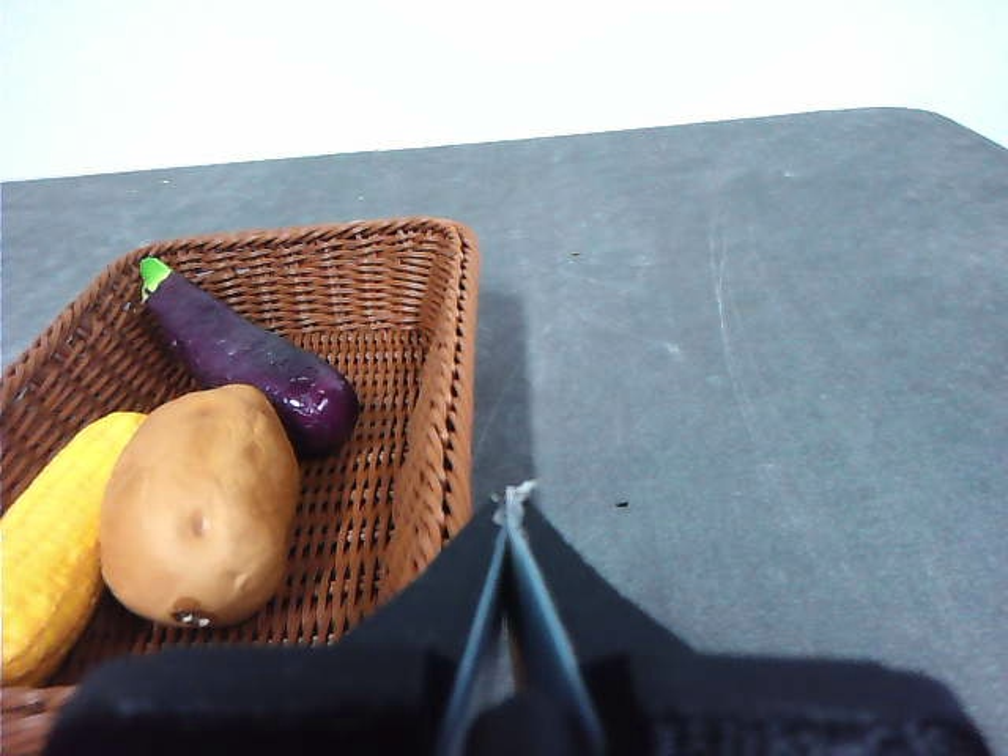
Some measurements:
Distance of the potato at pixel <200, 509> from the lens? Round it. About 22 cm
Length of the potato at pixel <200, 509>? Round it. About 8 cm
